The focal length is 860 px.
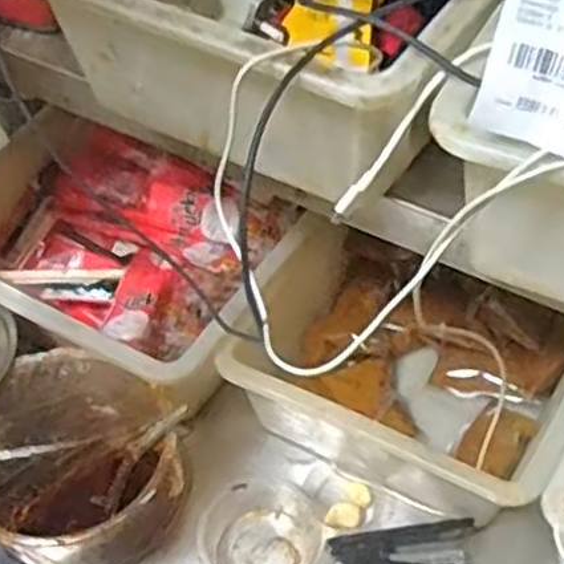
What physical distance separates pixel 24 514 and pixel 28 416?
9.3 cm

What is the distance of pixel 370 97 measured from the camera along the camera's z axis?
43.5 cm

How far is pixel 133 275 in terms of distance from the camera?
815 mm

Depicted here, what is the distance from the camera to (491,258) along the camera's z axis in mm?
485

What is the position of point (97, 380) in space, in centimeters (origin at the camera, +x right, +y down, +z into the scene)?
(-15.7, 8.4, 71.9)

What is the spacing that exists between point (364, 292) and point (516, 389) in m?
0.165

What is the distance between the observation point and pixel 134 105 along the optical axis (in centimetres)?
59.4

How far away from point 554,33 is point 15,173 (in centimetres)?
63.2

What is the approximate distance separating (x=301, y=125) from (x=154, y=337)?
0.312m

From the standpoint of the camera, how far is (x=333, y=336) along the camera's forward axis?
0.819m

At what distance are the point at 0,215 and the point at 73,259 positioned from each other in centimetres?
8.6

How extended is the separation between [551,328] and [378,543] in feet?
0.811

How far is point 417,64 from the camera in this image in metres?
0.444

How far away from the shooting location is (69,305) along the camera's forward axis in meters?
0.824

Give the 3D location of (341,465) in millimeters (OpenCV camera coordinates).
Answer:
(53, 163, 748)

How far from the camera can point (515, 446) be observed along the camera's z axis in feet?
2.332

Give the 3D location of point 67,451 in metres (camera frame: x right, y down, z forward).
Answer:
(-0.169, 0.134, 0.658)

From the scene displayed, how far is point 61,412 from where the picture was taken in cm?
71.5
